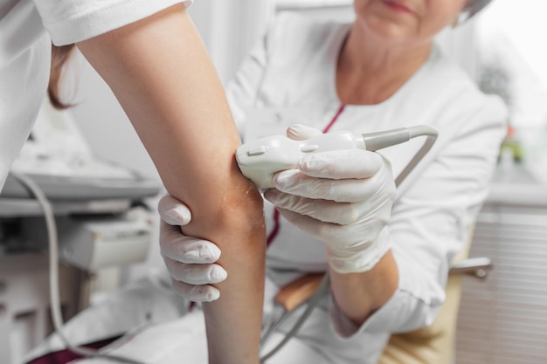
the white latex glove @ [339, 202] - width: 11.9 centimetres
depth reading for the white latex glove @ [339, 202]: 92.1 centimetres
